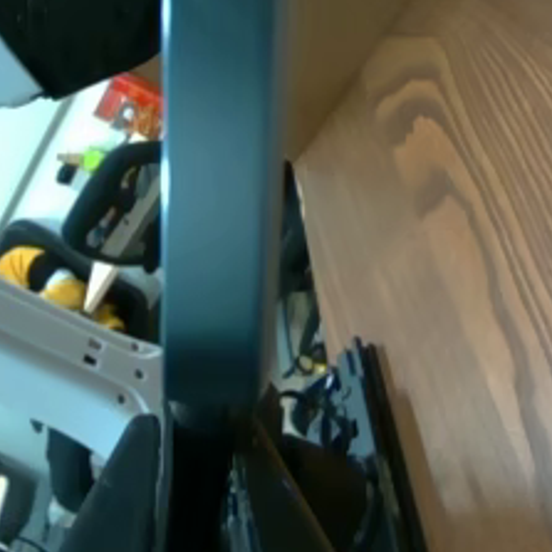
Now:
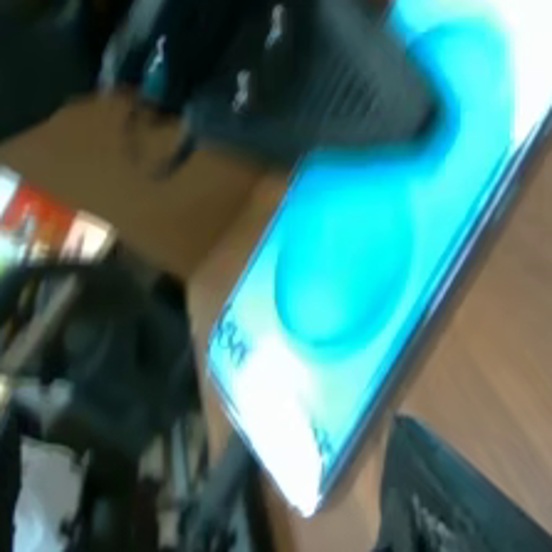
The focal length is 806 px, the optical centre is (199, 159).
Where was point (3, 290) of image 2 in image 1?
[105, 177]
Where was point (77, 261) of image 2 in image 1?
hidden
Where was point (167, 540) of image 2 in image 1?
[285, 429]
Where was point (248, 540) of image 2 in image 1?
[371, 431]
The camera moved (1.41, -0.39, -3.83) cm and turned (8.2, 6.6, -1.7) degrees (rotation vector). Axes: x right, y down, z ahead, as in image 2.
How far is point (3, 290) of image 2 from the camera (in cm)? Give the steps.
Same point in image 1: (105, 177)
Lens distortion: small
With the camera's turn undone = (105, 177) rotated by (-8.2, -6.6, 1.7) degrees = (5, 291)
Shift in x = 5 − 3 = 2 px, too small to triangulate
Estimated depth ≈ 194.5 cm
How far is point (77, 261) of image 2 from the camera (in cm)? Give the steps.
Same point in image 1: hidden, so can't triangulate
Estimated depth ≈ 202.3 cm
